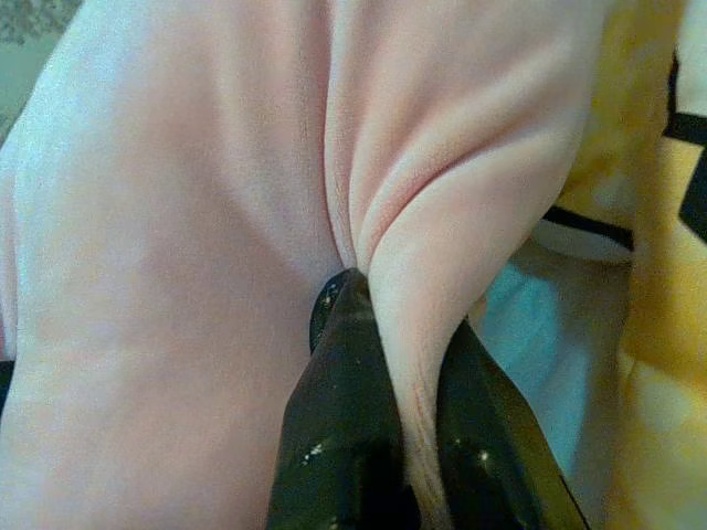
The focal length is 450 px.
distance camera to the pillow seen at <189, 221>: 10 centimetres
the point at <164, 175> distance from viewpoint: 10 centimetres
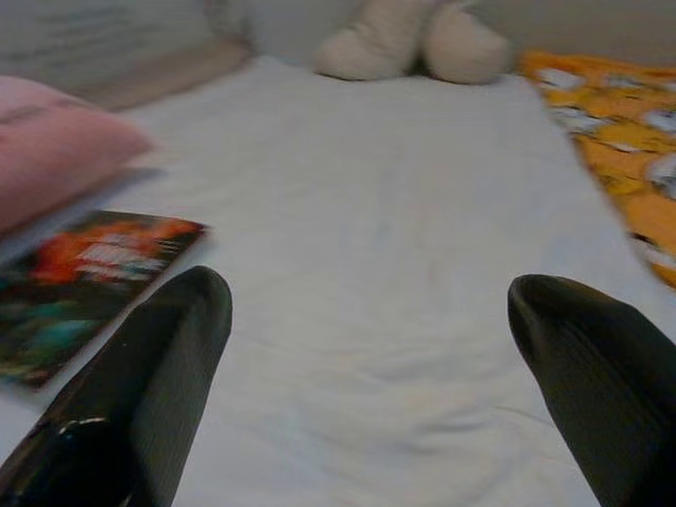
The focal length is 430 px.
distance camera to the book seen at <85, 280>: 35 centimetres
the point at <354, 481> distance from viewpoint: 23 centimetres
